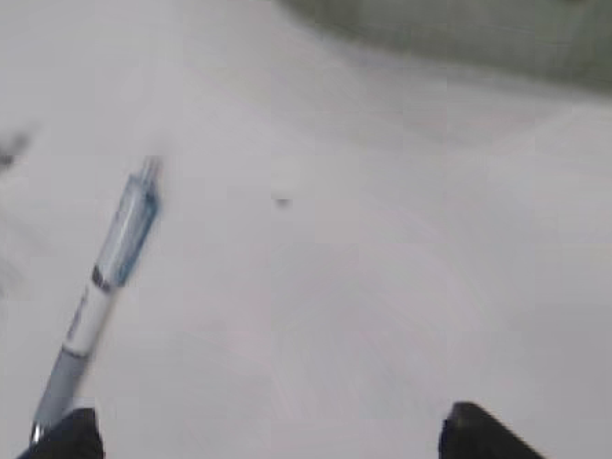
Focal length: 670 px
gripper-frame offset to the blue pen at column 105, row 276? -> 6.6 centimetres to the left, 4.2 centimetres down, 16.3 centimetres forward
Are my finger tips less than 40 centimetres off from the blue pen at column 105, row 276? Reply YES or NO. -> YES
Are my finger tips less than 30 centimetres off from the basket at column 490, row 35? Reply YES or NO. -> YES
